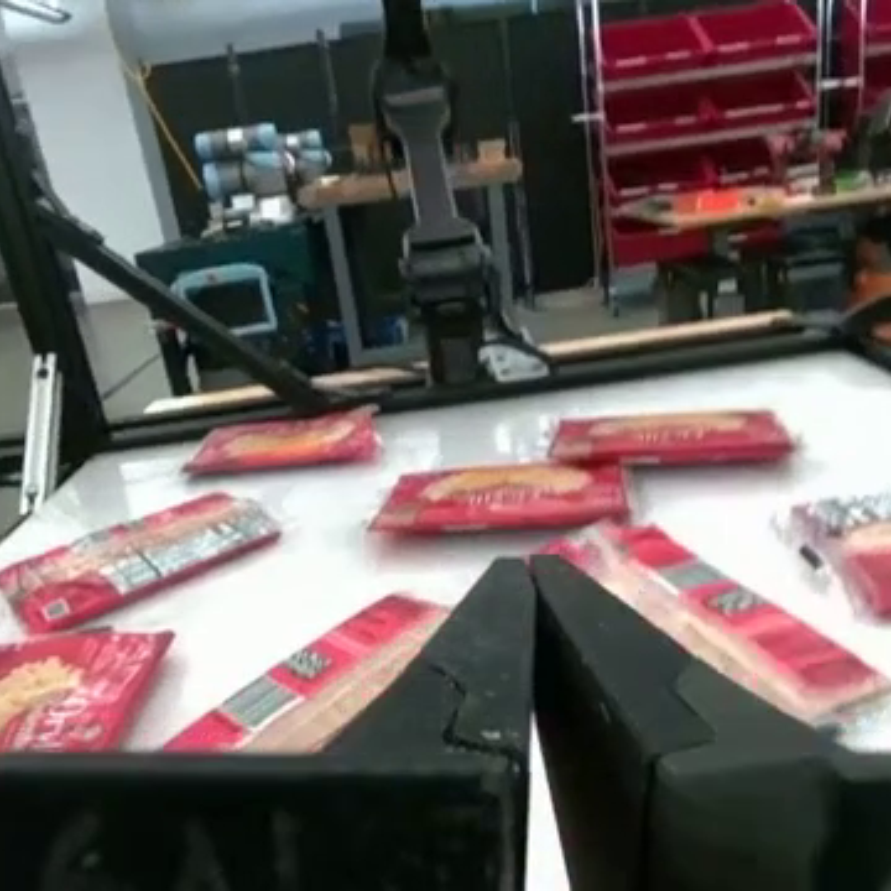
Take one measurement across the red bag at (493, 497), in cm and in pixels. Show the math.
Physical span ≈ 15.9 cm
Edges: (383, 503), (625, 490)
Apparent span = sqrt((625 - 383)^2 + (503 - 490)^2) = 242 px
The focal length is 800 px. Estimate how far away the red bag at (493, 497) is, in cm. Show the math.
Distance from the camera = focal length * physical span / apparent span = 800 * 15.9 / 242 = 52.6 cm
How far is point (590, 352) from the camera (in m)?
0.796
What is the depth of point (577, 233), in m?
4.331
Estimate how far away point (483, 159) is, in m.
2.615
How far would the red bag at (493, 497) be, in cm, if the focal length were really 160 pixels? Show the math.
Distance from the camera = focal length * physical span / apparent span = 160 * 15.9 / 242 = 10.5 cm
